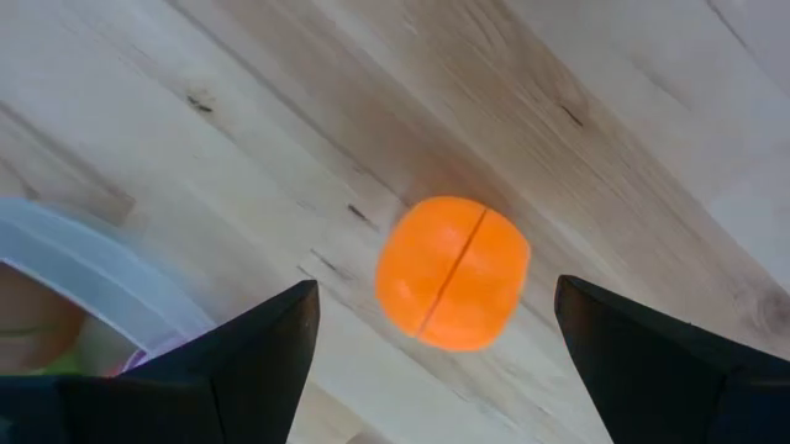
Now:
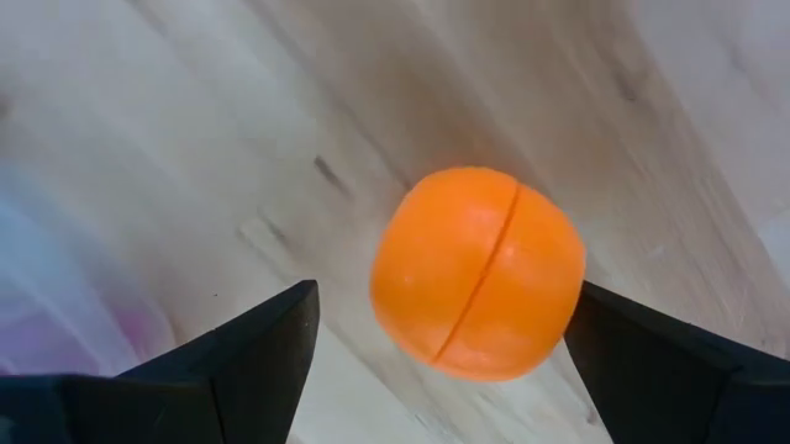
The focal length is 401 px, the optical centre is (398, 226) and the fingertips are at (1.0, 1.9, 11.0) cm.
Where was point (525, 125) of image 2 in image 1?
[500, 155]
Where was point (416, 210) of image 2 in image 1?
[404, 232]
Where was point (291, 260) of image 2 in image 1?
[345, 286]
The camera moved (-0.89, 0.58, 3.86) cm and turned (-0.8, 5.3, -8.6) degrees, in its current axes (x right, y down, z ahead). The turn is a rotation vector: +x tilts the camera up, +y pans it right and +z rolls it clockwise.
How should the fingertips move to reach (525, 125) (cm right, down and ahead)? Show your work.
Match in image 1: (500, 155)
Lens distortion: small
With the camera's turn undone = (500, 155) rotated by (0.8, -5.3, 8.6) degrees = (471, 164)
Shift in x = 471 - 525 = -54 px
Pixels from centre = 471 - 398 = 73 px
Depth = (focal length · move right - pixels from centre · move ahead) / shift = (401 · (-0.89) - 73 · 3.86) / (-54) = (-356.89 - 281.78) / (-54) = -638.67 / (-54) = 11.8 cm
Right of the camera = (x - centre x) · depth / focal length = (525 - 398) · 11.8 / 401 = 3.7 cm
Down from the camera = (y - centre y) · depth / focal length = (125 - 226) · 11.8 / 401 = -3.0 cm
From the fingertips = (right, down, depth) - fingertips = (3.7, -3.0, 11.8) - (1.0, 1.9, 11.0) = (2.7, -4.9, 0.8) cm
Between the fingers? no
